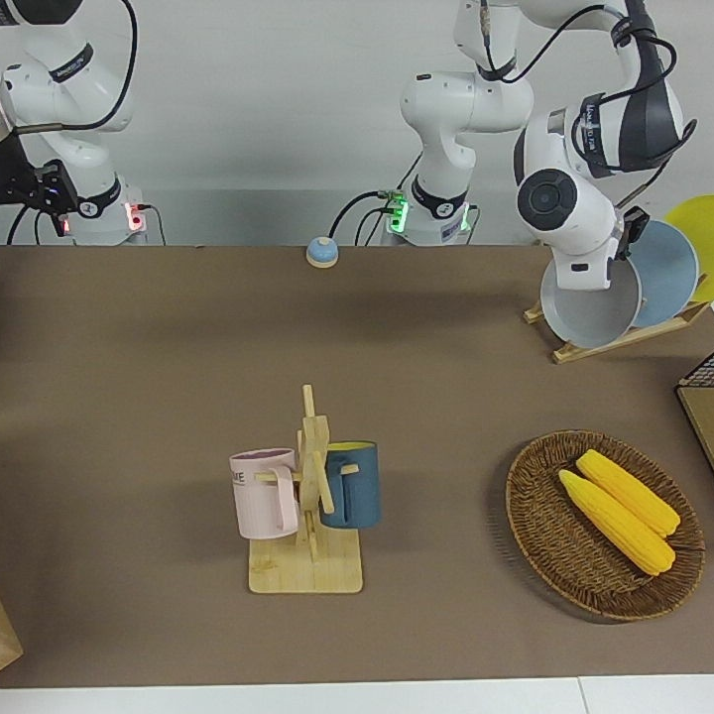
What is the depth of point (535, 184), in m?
0.73
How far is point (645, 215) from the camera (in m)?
0.89
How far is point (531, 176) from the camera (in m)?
0.74
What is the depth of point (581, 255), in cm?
82.5
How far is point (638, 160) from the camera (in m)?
0.71
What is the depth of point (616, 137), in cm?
70.9
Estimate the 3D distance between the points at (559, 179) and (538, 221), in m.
0.05
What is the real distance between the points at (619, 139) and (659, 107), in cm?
4.8
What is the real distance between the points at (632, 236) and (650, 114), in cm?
29.2
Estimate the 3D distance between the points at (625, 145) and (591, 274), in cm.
18.0
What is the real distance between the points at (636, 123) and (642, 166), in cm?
5.6
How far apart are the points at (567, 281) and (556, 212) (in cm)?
16.2
